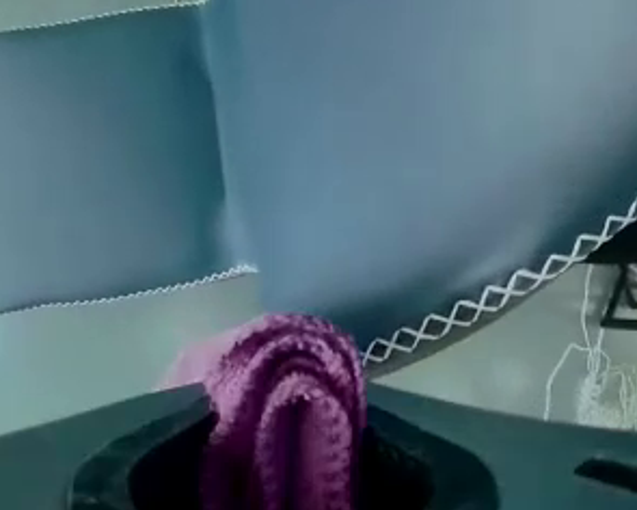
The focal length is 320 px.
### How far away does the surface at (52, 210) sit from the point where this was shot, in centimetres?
31.9

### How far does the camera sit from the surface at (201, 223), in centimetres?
37.9

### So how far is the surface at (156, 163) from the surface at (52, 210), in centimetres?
14.5

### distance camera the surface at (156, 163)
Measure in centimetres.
35.7

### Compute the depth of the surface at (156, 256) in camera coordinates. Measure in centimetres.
36.3

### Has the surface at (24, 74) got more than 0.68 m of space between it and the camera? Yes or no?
No.

